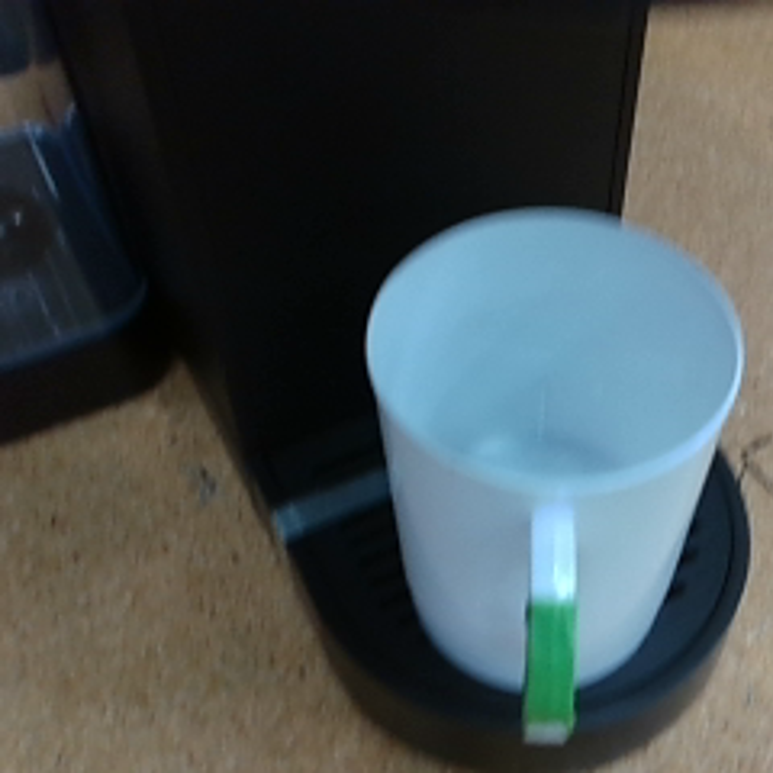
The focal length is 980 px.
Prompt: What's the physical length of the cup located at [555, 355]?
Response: 10.6 centimetres.

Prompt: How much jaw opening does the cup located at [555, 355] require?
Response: 6.6 centimetres.

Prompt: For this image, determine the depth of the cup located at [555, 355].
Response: 24.0 centimetres.

